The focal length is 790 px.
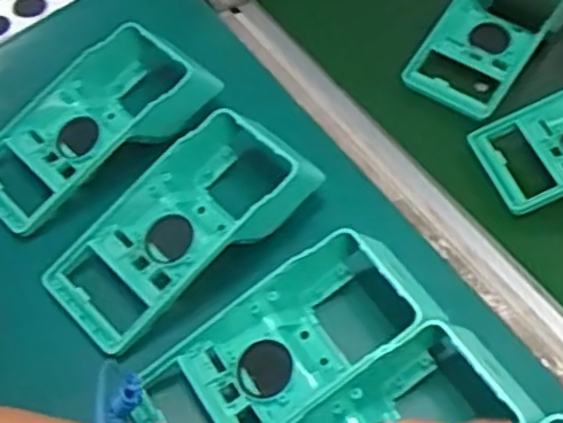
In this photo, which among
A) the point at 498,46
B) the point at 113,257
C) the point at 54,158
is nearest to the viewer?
the point at 113,257

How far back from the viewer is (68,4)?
0.73 m

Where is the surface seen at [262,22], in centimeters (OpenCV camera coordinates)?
(-1.7, -17.3, 72.1)

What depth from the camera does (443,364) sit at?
1.639ft

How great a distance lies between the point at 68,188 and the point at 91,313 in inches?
4.04

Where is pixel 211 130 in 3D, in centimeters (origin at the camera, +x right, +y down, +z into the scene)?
(-5.0, -5.8, 56.6)

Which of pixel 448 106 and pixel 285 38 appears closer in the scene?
pixel 448 106

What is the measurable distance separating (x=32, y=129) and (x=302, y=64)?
238 mm

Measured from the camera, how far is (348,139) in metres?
0.63

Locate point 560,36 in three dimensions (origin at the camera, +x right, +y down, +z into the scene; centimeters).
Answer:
(24.8, -15.5, 69.8)

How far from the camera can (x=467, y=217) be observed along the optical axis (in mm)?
583

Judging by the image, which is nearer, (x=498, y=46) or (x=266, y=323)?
(x=266, y=323)

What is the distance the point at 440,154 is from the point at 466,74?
0.263 ft

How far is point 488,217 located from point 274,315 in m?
0.19

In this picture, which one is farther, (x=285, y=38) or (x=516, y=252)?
(x=285, y=38)

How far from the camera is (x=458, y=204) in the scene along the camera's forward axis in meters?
0.60

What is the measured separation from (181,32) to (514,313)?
0.39m

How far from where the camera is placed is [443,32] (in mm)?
671

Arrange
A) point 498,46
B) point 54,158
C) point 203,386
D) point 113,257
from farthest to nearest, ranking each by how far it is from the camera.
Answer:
point 498,46, point 54,158, point 113,257, point 203,386

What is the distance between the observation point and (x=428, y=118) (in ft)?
2.15

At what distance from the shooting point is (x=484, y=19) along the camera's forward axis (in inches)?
27.31

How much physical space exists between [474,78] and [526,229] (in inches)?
6.09

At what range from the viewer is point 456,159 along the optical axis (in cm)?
61.5
